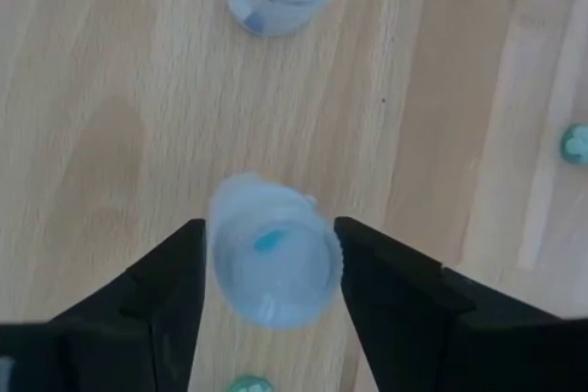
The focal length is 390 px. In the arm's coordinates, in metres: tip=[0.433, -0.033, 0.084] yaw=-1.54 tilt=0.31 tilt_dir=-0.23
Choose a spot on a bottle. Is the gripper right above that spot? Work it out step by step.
Bottle: at (273, 242)
Where the gripper would land: (274, 237)
Offset right in the picture ≈ -0.004 m
Offset up in the picture ≈ 0.004 m
Picture right, in the arm's axes = (cos(yaw), sin(yaw)) = (cos(-1.54), sin(-1.54)) = (0.031, -1.000)
Picture up, in the arm's axes = (-sin(yaw), cos(yaw)) = (1.000, 0.031)
Move = offset right × picture right + offset up × picture up = -0.004 × (0.031, -1.000) + 0.004 × (1.000, 0.031) = (0.004, 0.004) m
Target = tip + move = (0.433, -0.033) + (0.004, 0.004) = (0.437, -0.029) m
Distance to move = √(0.004² + 0.004²) = 0.006 m
Lined up (within 0.02 m)? 0.006 < 0.02, so yes
